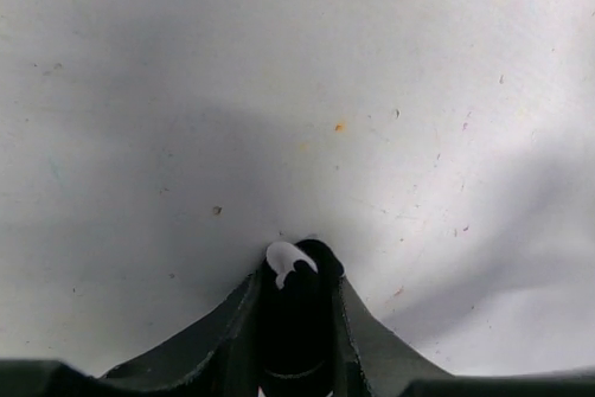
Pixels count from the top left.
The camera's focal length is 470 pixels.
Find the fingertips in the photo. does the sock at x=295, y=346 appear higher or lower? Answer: lower
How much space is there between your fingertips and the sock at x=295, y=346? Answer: ~0.019 metres
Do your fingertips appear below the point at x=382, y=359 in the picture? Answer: no
